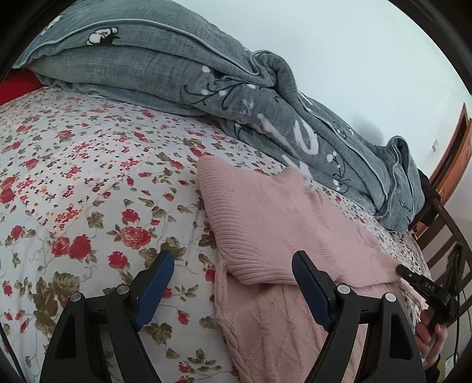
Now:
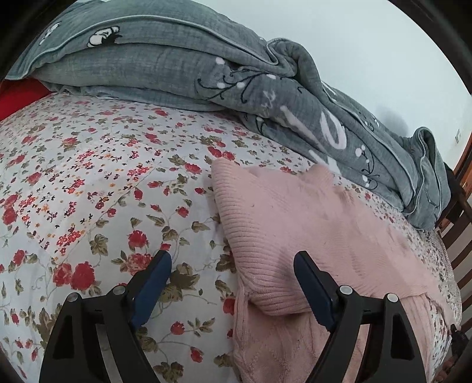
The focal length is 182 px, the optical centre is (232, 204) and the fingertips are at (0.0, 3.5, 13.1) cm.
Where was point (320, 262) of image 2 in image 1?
[294, 249]
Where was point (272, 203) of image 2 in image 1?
[249, 197]
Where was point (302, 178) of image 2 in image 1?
[274, 179]
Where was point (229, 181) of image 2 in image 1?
[214, 175]
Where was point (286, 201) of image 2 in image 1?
[260, 197]
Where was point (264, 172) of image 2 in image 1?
[240, 172]
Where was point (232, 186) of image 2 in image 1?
[217, 180]
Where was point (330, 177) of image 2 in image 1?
[301, 180]
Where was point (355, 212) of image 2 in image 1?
[325, 212]
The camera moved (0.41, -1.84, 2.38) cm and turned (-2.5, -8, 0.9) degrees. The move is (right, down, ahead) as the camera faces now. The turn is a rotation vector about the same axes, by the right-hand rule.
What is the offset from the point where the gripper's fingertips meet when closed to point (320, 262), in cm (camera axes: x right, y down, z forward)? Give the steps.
Match in image 1: (294, 249)
Lens distortion: too large to triangulate
Estimated depth ≈ 13.3 cm
Right of the camera ≈ 7.3 cm
Down from the camera ≈ 4.8 cm
Offset = (right, down, depth) - fingertips = (7.3, 4.8, 13.3) - (0.0, 3.5, 13.1) = (7.3, 1.3, 0.2) cm
Between the fingers? no
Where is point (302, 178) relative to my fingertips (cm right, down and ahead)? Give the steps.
Match in image 1: (274, 179)
Lens distortion: small
With the camera's turn undone = (274, 179) rotated by (2.5, 8, -0.9) degrees = (302, 169)
Parallax in y = 169 - 178 = -9 px, too small to triangulate
Estimated depth ≈ 26.0 cm
Right of the camera ≈ 10.6 cm
Down from the camera ≈ -4.0 cm
Offset = (right, down, depth) - fingertips = (10.6, -4.0, 26.0) - (0.0, 3.5, 13.1) = (10.6, -7.5, 12.9) cm
Between the fingers? no
